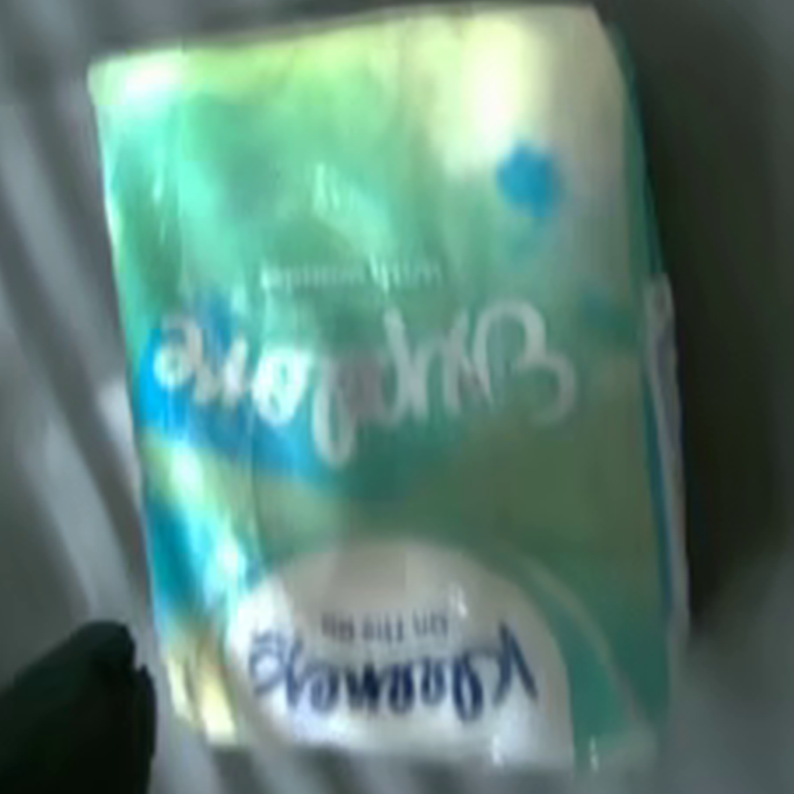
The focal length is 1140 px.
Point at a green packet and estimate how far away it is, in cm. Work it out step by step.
Pixel: (386, 264)
Edge pixels: (359, 18), (449, 758)
Size in pixels = √((449 − 359)² + (758 − 18)²) = 745 px
True size ≈ 7.4 cm
Distance = focal length × true size / size in pixels = 1140 × 7.4 / 745 = 11.3 cm
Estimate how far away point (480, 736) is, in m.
0.11
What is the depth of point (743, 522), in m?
0.14
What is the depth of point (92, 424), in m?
0.15
